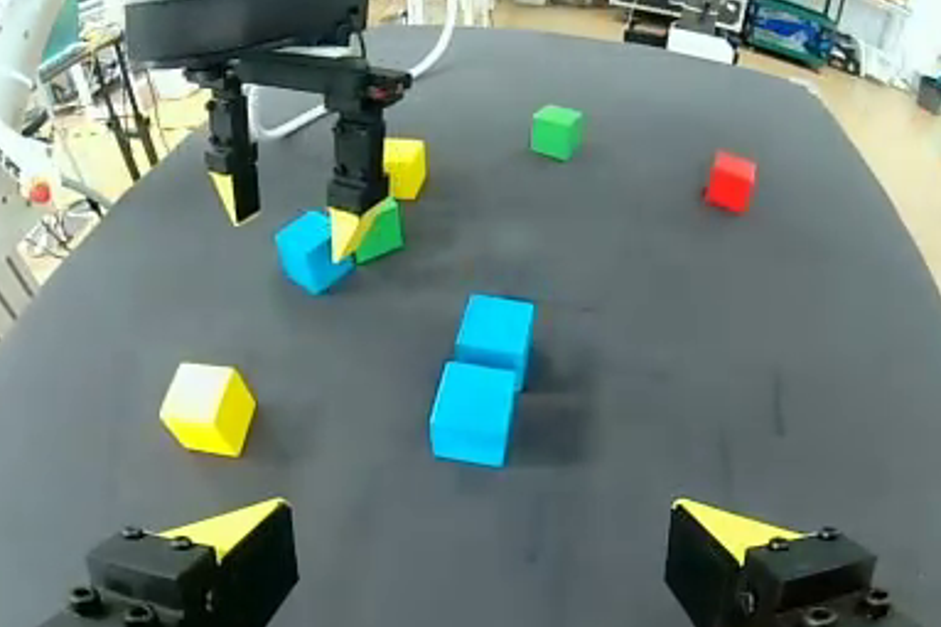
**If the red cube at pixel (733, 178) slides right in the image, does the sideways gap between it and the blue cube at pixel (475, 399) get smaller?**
No.

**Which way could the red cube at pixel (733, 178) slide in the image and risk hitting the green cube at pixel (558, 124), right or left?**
Left.

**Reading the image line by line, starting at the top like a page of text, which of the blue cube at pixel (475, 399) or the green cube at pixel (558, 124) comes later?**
The blue cube.

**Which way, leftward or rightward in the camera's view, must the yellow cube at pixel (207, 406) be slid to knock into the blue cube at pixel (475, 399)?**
Rightward.

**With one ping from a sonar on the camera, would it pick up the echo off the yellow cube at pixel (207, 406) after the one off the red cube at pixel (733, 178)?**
No.

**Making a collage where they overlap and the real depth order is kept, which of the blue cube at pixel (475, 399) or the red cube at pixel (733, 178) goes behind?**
The red cube.

